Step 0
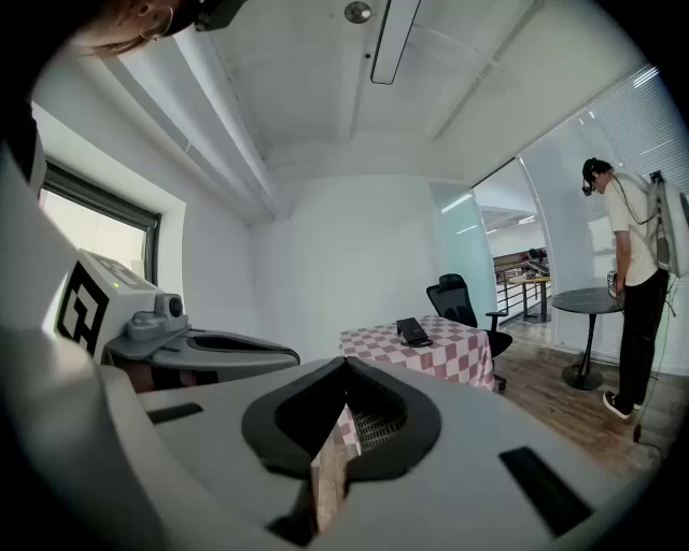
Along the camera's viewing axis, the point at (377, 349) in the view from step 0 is 83 cm out.
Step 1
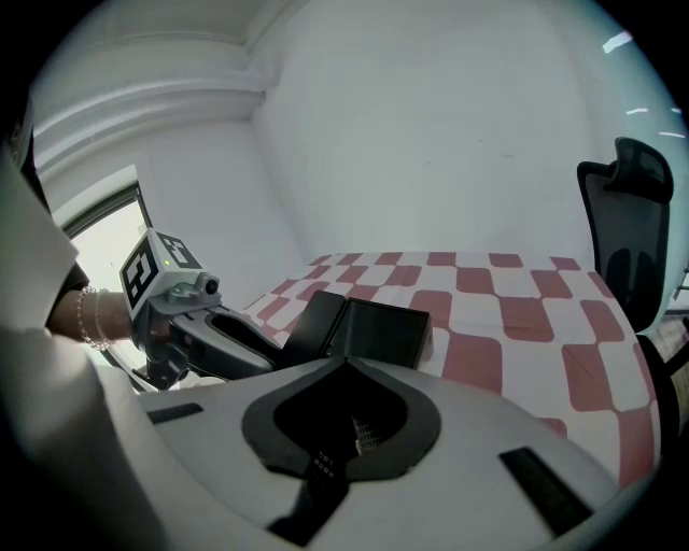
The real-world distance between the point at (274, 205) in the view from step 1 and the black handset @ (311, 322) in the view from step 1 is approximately 156 cm.
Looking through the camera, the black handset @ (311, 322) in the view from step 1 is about 15 cm away.
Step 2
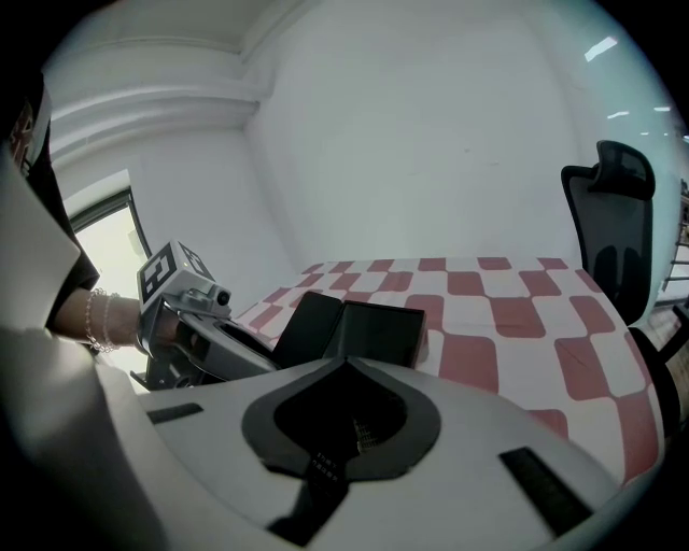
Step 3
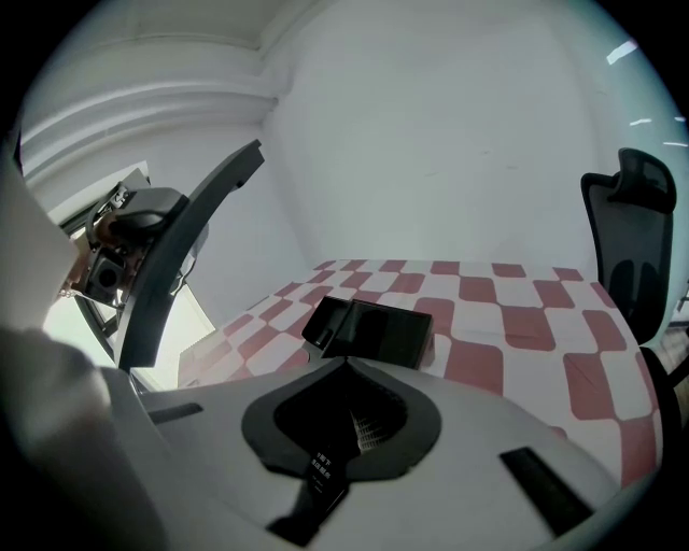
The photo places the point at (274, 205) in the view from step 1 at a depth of 138 cm.
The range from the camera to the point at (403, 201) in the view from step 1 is 85 cm.
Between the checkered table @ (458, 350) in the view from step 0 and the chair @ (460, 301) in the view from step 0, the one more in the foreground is the checkered table.
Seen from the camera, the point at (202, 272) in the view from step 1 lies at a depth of 15 cm.
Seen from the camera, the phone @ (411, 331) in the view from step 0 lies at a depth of 85 cm.
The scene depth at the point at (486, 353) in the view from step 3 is 15 cm.
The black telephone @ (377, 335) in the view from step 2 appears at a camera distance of 12 cm.
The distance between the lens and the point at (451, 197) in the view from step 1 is 70 cm.
